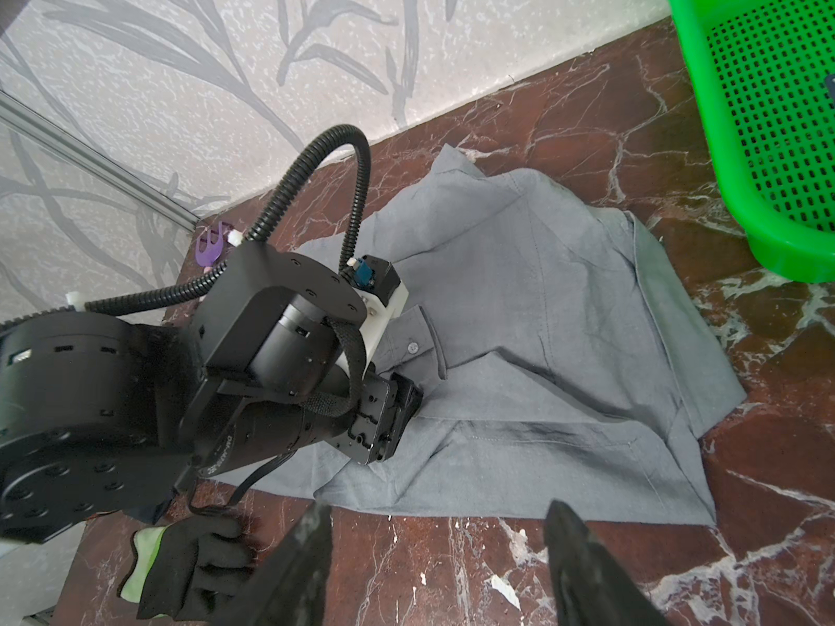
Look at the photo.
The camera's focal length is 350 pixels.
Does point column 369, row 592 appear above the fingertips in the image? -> No.
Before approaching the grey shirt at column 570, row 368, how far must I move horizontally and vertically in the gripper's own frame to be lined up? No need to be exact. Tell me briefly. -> You'd move 0.12 m to the right and 0.09 m down.
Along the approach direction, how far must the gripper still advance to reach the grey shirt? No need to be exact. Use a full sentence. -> For the fingertips to be even with the grey shirt, the arm must advance 0.19 m.
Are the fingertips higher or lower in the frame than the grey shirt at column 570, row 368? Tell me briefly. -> In the frame, the fingertips appear lower than the grey shirt at column 570, row 368.
